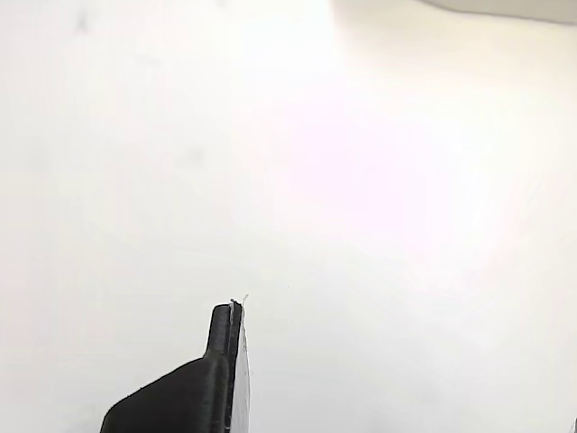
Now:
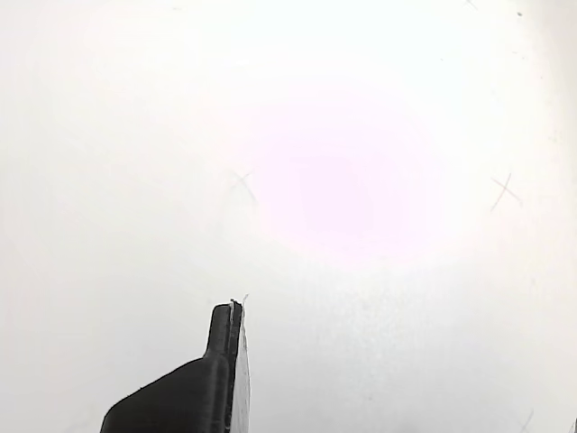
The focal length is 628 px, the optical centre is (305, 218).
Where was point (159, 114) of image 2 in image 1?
[297, 316]
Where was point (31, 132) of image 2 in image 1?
[174, 333]
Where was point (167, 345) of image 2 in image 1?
out of view
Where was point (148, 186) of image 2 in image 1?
[295, 385]
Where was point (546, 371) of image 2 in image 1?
out of view
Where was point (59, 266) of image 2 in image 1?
out of view
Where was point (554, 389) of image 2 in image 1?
out of view
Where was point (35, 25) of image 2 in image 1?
[154, 214]
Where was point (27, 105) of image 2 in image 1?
[165, 305]
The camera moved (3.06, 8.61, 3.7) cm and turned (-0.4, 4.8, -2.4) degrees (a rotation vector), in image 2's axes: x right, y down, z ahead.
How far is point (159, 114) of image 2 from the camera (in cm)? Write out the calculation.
Same point in image 1: (297, 316)
Lens distortion: too large to triangulate
Depth ≈ 24.9 cm
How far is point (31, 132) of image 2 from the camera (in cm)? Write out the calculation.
Same point in image 1: (174, 333)
Lens distortion: too large to triangulate
Depth ≈ 24.0 cm
